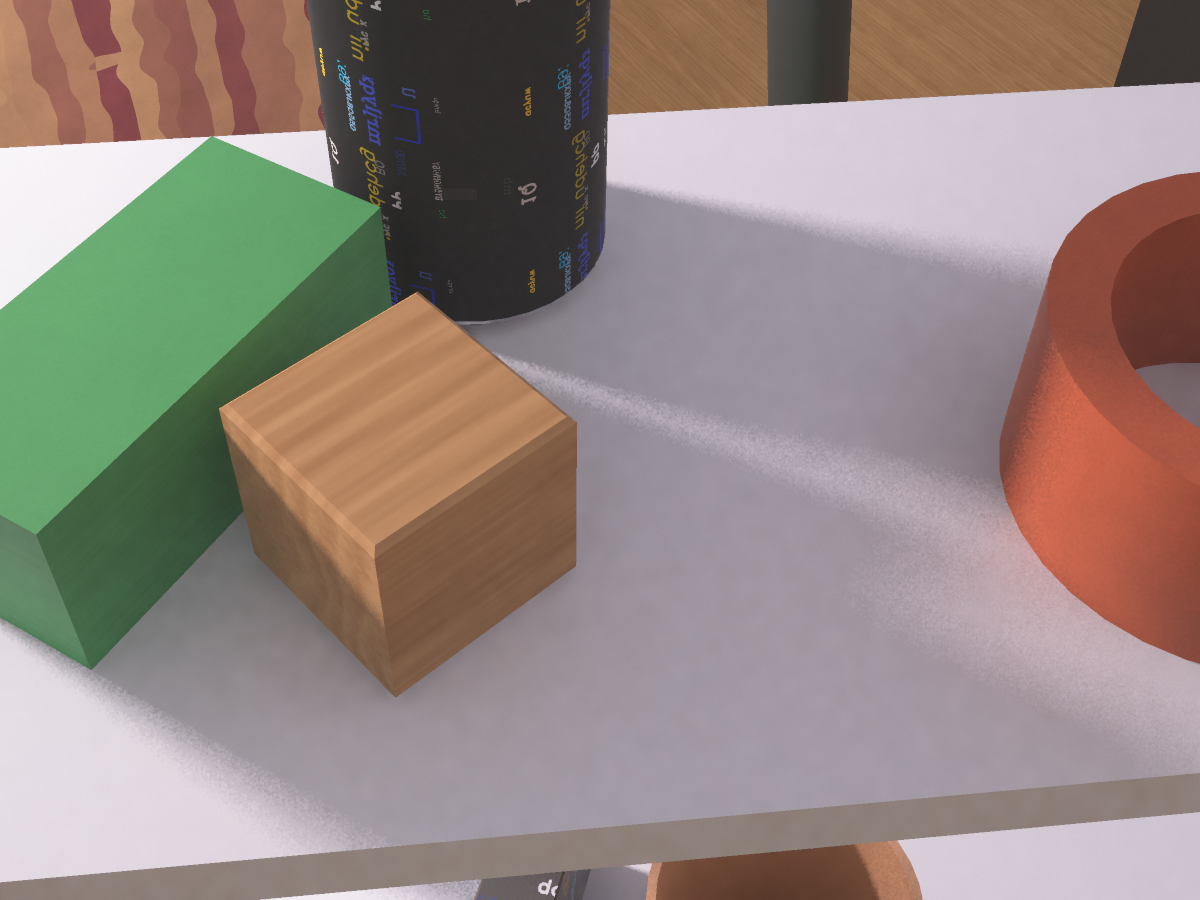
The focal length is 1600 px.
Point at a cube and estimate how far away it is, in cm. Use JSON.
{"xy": [406, 488], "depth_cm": 29.0}
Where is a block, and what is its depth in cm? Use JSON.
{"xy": [159, 379], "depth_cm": 31.2}
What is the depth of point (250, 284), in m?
0.330
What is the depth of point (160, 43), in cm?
145.2
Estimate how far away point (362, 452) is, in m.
0.296
